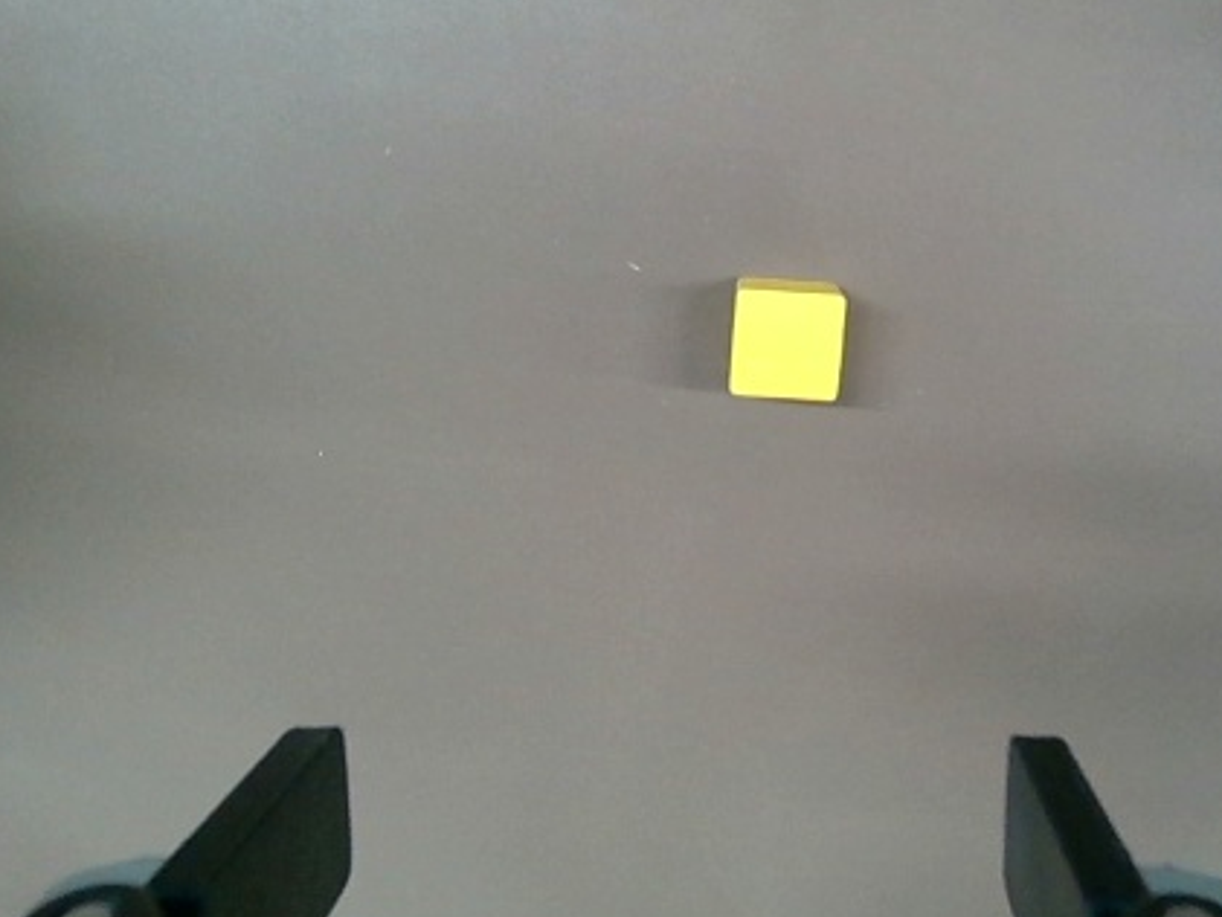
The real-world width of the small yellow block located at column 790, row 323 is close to 4.9 centimeters.
